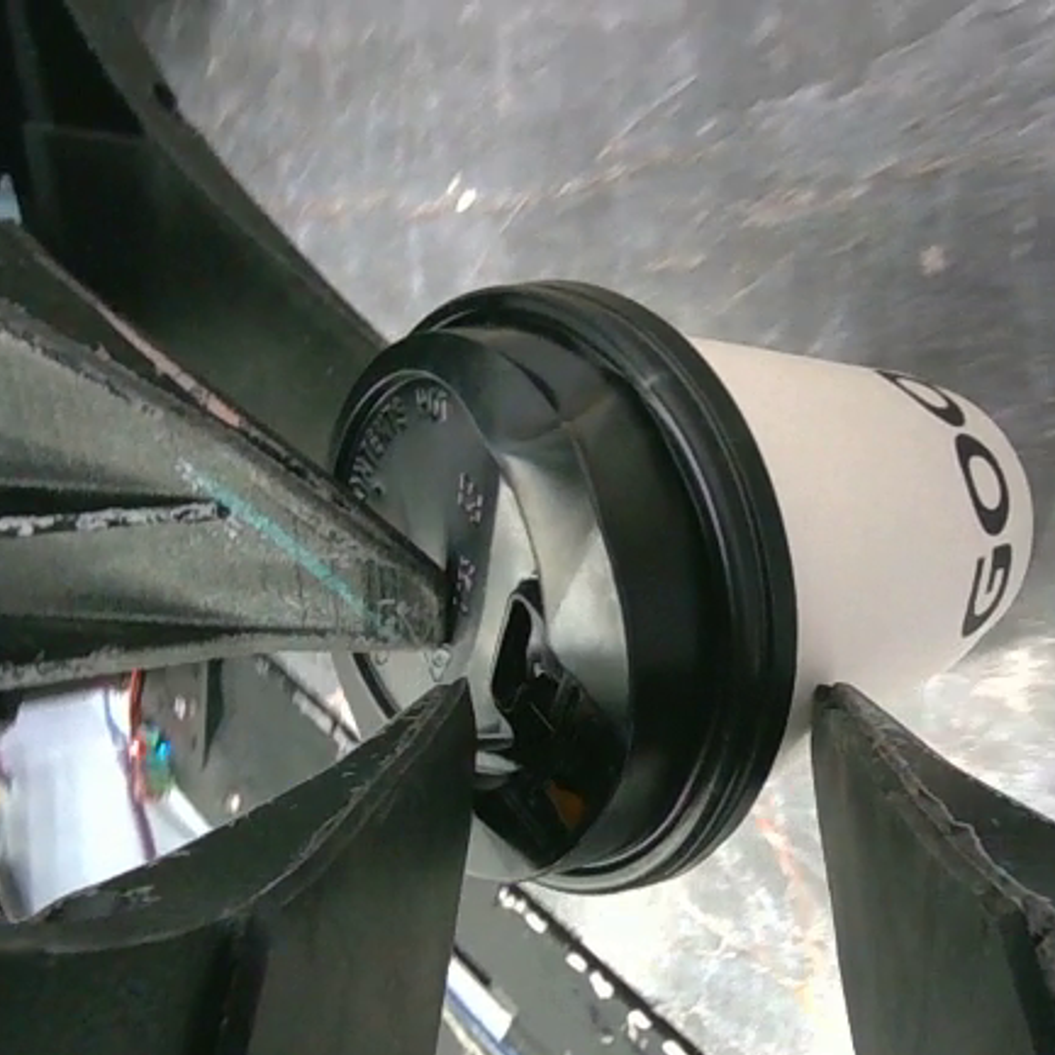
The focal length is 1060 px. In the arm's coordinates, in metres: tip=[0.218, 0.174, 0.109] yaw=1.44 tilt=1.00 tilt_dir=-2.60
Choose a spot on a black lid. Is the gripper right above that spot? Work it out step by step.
Black lid: pixel (546, 449)
Where the gripper would land: (641, 706)
Offset right in the image ≈ 0.003 m
Offset up in the image ≈ 0.037 m
Image right, in the arm's axes = (cos(yaw), sin(yaw)) = (cos(1.44), sin(1.44)) = (0.130, 0.991)
Image up, in the arm's axes = (-sin(yaw), cos(yaw)) = (-0.991, 0.130)
Move = offset right · image right + offset up · image up = 0.003 · (0.130, 0.991) + 0.037 · (-0.991, 0.130) = (-0.036, 0.008) m
New position = tip + move = (0.218, 0.174) + (-0.036, 0.008) = (0.182, 0.182) m
Distance to move = √((-0.036)² + 0.008²) = 0.037 m
Lined up (within 0.02 m)? 0.037 ≥ 0.02, so no
